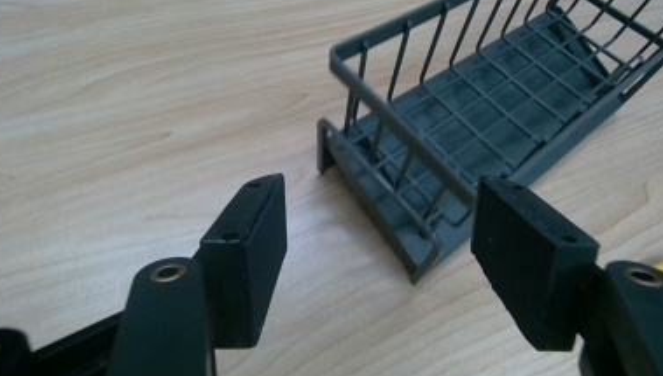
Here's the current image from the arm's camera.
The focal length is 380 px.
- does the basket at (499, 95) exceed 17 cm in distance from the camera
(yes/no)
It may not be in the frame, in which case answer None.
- Yes
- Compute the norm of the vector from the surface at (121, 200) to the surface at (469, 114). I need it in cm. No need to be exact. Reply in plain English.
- approx 23 cm
